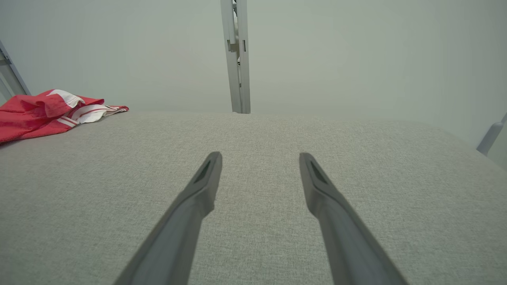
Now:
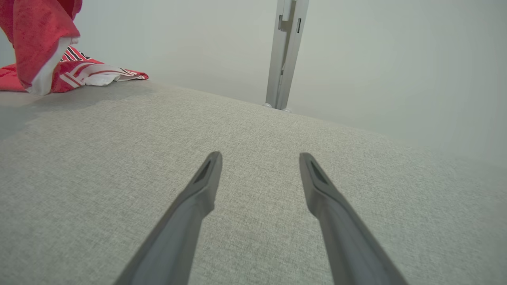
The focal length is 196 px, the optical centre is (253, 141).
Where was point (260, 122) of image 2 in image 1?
[224, 124]
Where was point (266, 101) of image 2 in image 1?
[233, 110]
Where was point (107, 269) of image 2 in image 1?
[140, 217]
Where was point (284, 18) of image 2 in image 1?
[231, 42]
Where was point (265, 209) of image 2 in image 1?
[230, 170]
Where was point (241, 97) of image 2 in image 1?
[211, 111]
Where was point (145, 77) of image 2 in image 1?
[127, 109]
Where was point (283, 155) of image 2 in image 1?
[241, 140]
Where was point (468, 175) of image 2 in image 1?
[370, 129]
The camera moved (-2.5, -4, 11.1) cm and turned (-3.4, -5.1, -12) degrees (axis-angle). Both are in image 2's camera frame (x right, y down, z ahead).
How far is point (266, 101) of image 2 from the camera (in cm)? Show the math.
In image 1: (233, 110)
Lens distortion: small
With the camera's turn undone = (233, 110) rotated by (3.4, 5.1, 12) degrees = (258, 96)
Parallax in x = 258 − 266 = -8 px, too small to triangulate
Estimated depth ≈ 67.5 cm
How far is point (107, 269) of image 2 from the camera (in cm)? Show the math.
In image 1: (140, 217)
Lens distortion: too large to triangulate
Estimated depth ≈ 12.8 cm
